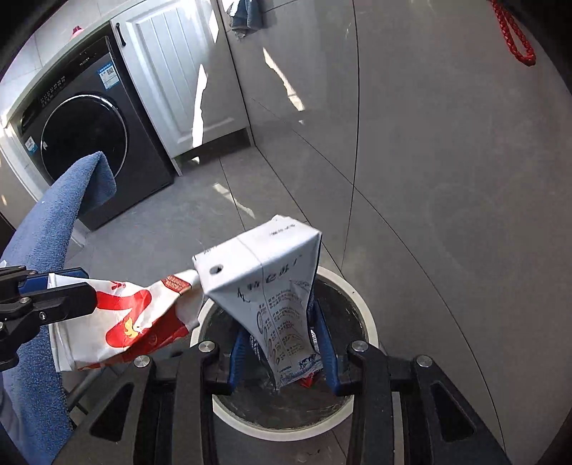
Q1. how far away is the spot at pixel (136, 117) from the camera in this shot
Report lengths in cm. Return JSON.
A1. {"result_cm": 61.2}

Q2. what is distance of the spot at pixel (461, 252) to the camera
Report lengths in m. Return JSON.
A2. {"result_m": 0.167}

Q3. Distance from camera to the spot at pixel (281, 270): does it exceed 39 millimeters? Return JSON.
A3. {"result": true}

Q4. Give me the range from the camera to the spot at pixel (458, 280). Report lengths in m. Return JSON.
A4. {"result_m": 0.182}

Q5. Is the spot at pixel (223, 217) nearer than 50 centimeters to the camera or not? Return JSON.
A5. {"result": false}

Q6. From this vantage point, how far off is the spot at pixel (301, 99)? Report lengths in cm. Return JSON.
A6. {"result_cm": 34.1}

